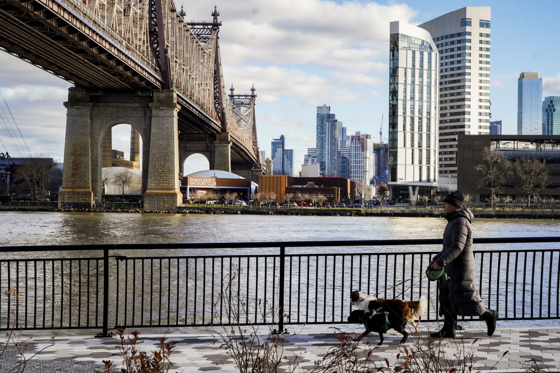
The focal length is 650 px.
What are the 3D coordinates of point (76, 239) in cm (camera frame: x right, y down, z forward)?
(-1150, 301, 3685)

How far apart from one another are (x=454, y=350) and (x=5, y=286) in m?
13.2

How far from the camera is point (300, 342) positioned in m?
7.67

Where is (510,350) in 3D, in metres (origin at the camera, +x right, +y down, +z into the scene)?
(2.56, 1.81, 7.22)

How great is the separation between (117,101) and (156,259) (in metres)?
58.0

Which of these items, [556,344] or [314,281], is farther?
[314,281]

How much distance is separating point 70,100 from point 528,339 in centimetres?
7736

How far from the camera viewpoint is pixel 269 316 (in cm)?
1310

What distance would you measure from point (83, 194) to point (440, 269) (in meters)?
74.4

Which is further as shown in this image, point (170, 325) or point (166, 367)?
point (170, 325)

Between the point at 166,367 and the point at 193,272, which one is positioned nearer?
the point at 166,367

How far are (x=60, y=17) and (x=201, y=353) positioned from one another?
4109cm

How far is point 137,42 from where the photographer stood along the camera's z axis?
68.9 metres

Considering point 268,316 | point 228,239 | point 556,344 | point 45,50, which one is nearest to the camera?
point 556,344

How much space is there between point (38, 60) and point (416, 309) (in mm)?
56746

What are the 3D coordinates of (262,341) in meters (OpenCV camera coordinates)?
(-0.21, 1.87, 7.85)

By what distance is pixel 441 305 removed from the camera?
790 cm

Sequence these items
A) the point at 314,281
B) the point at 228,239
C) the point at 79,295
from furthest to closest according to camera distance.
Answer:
the point at 228,239 > the point at 314,281 > the point at 79,295

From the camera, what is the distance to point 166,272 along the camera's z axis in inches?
827

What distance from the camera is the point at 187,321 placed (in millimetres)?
12332

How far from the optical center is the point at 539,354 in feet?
22.9

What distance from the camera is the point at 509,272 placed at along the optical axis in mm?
23969

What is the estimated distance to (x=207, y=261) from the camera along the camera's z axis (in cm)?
2547
